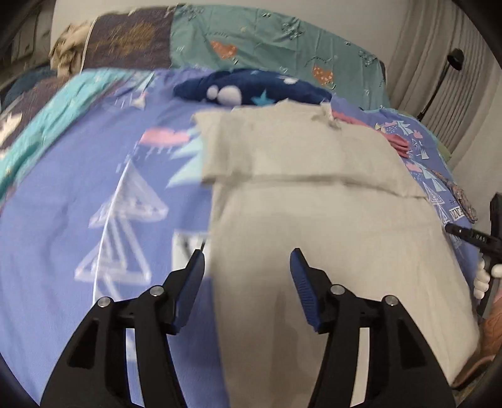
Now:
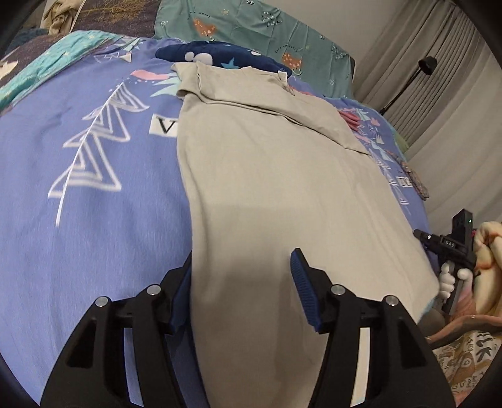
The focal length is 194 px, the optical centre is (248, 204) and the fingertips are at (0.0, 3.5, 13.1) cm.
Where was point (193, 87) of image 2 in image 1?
[222, 169]
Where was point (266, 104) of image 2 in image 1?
[320, 170]
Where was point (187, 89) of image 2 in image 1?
[215, 173]
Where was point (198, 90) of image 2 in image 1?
[229, 171]
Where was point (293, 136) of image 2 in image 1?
[350, 211]
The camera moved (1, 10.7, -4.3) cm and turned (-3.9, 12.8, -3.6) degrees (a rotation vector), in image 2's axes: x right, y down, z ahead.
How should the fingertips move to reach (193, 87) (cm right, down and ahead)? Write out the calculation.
In image 1: (222, 169)
Lens distortion: too large to triangulate
Depth ≈ 22.9 cm
Right of the camera ≈ -7.7 cm
Down from the camera ≈ -16.5 cm
Offset = (right, down, depth) - fingertips = (-7.7, -16.5, 22.9) - (0.0, 3.5, 13.1) = (-7.7, -20.0, 9.8) cm
If I closed now, would that point be between the fingertips? no
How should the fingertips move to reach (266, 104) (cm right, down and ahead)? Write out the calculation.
In image 1: (320, 170)
Lens distortion: too large to triangulate
Depth ≈ 29.0 cm
Right of the camera ≈ 3.0 cm
Down from the camera ≈ -16.6 cm
Offset = (right, down, depth) - fingertips = (3.0, -16.6, 29.0) - (0.0, 3.5, 13.1) = (3.0, -20.1, 15.9) cm
If I closed now, would that point be between the fingertips? no
